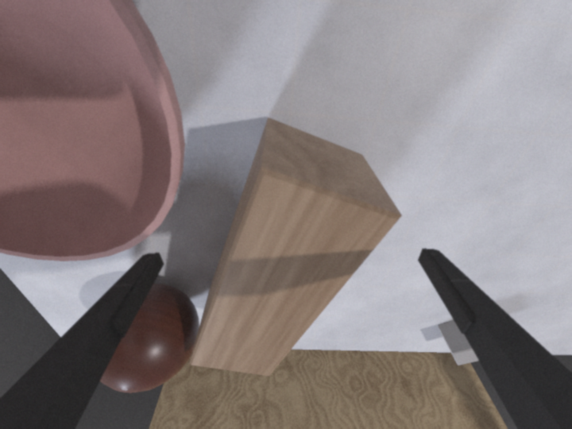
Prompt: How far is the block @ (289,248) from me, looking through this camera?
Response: 0.096 m

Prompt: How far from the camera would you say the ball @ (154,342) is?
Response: 0.147 m

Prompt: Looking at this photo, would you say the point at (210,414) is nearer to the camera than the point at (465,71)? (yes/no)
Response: No

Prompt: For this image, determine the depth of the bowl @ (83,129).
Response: 0.119 m

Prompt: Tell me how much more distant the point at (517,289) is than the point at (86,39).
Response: 0.109 m

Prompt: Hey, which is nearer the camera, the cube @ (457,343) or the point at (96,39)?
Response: The point at (96,39)

